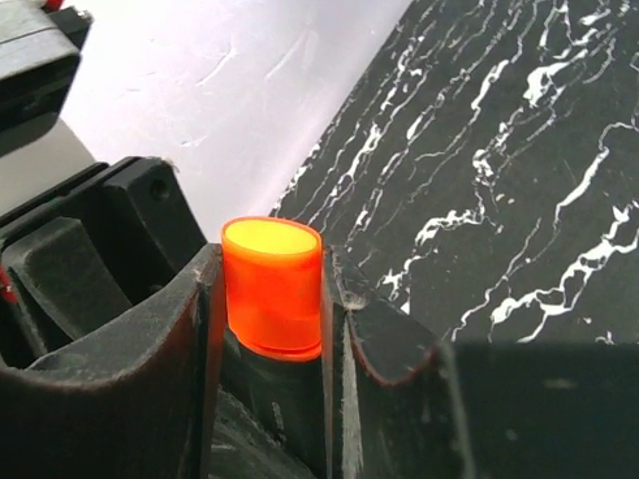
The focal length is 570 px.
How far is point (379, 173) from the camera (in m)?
0.557
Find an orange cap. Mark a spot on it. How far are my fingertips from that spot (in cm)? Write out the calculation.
Where the fingertips would meet: pixel (273, 259), depth ≈ 14.9 cm
Orange cap: pixel (268, 245), depth ≈ 13.6 cm
Ahead = object depth − fingertip depth = 13.6 − 14.9 = -1.3 cm
Right of the fingertips ≈ 0.0 cm
Down from the fingertips ≈ -0.5 cm
Straight-line distance = √(ahead² + right² + down²) = √((-1.3)² + 0.0² + (-0.5)²) = 1.4 cm
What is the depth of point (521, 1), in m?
0.520
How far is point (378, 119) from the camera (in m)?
0.606
